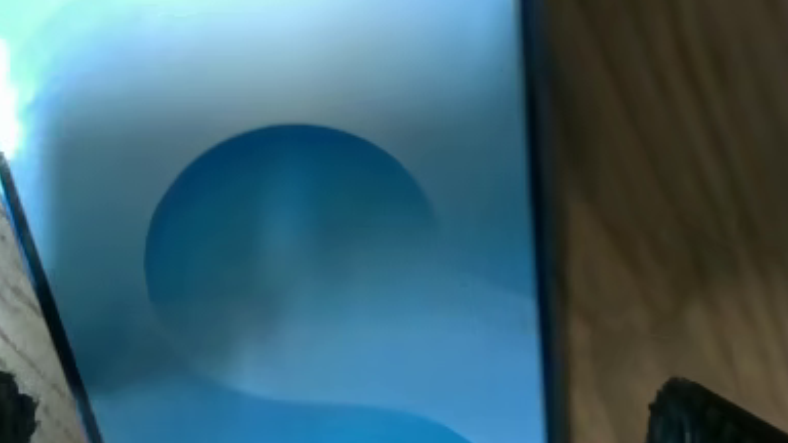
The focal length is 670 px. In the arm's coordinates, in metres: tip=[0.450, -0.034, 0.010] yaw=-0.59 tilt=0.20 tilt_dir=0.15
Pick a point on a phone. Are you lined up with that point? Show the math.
Phone: at (249, 76)
Where the gripper would land: (325, 360)
Offset right in the picture ≈ -0.010 m
Offset up in the picture ≈ 0.046 m
Picture right, in the arm's axes = (cos(yaw), sin(yaw)) = (cos(-0.59), sin(-0.59)) = (0.831, -0.556)
Picture up, in the arm's axes = (-sin(yaw), cos(yaw)) = (0.556, 0.831)
Move = offset right × picture right + offset up × picture up = -0.010 × (0.831, -0.556) + 0.046 × (0.556, 0.831) = (0.017, 0.044) m
New position = tip + move = (0.450, -0.034) + (0.017, 0.044) = (0.467, 0.010) m
Distance to move = √(0.017² + 0.044²) = 0.047 m
Lined up (within 0.02 m)? 0.047 ≥ 0.02, so no
